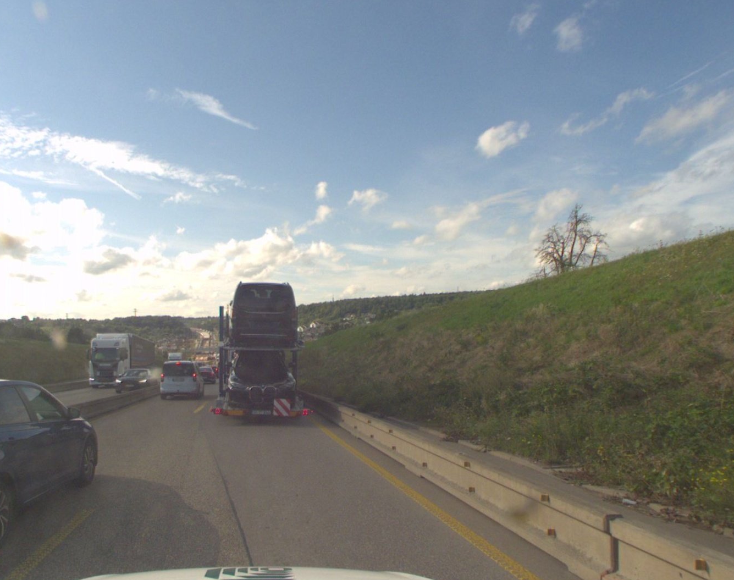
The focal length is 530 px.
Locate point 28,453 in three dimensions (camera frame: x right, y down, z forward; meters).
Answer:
(-3.11, 1.46, 4.24)

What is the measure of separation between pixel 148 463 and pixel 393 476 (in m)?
3.73

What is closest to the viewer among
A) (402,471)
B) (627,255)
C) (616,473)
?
(616,473)

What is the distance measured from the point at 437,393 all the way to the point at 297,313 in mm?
4926

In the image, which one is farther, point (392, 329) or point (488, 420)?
point (392, 329)

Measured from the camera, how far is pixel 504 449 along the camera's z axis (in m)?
9.47

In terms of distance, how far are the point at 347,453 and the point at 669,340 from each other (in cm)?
1043

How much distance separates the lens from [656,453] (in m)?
7.23

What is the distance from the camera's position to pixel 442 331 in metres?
30.3

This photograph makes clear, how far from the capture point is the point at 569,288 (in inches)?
1072

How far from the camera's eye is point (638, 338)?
1740 cm

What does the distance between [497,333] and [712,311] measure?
34.7 feet

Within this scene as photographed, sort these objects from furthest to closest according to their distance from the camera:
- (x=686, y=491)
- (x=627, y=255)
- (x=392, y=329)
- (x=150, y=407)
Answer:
(x=392, y=329)
(x=627, y=255)
(x=150, y=407)
(x=686, y=491)

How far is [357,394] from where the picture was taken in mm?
20647

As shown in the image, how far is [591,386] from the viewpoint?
48.8ft

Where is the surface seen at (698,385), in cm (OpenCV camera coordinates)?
(610, 191, 1186)

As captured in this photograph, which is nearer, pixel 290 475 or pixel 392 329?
pixel 290 475

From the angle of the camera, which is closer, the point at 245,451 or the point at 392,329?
the point at 245,451

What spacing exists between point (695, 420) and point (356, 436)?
6.08 m

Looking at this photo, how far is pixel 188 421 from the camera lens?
1378 centimetres

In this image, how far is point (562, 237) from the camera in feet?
236

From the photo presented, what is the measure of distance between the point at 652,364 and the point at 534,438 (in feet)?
23.2

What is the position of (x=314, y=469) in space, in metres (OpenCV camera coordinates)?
(-0.79, 2.60, 7.67)
